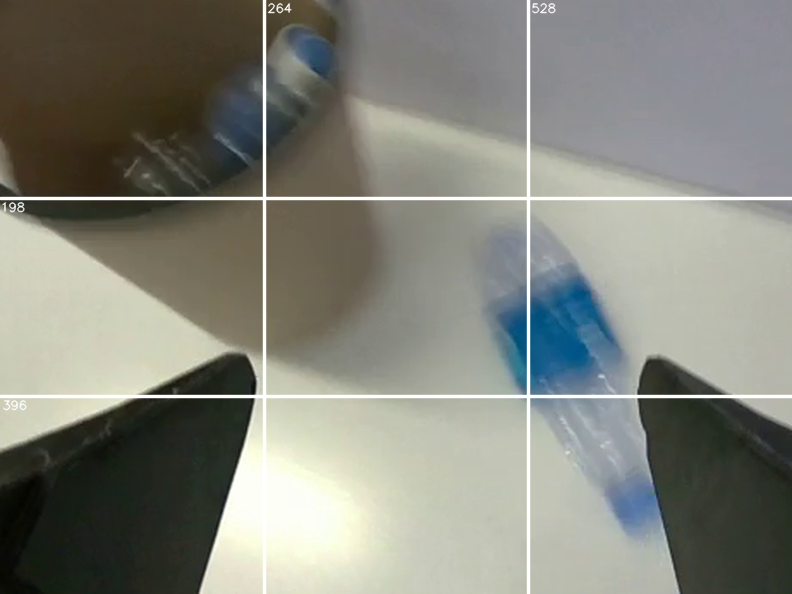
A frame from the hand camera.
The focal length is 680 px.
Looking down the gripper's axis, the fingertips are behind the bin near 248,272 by 6.8 inches.
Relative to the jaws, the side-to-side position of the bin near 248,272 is 4.8 inches left.
